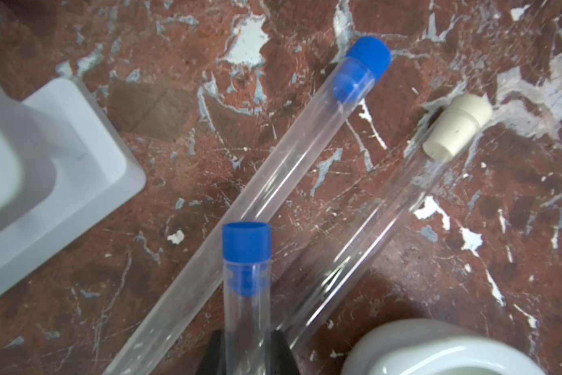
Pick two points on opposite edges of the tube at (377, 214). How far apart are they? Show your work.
Real size ≈ 1.7 cm
Edges: (366, 205), (396, 231)
Size in the image = √((396 - 366)² + (231 - 205)²) = 40 px
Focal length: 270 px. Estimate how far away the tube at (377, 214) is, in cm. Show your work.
Distance = focal length · real size / size in the image = 270 · 1.7 / 40 = 11.5 cm
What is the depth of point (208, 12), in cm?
10.7
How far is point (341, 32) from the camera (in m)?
0.11
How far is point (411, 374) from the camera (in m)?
0.08
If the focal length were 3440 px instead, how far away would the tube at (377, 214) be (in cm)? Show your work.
Distance = focal length · real size / size in the image = 3440 · 1.7 / 40 = 146.2 cm
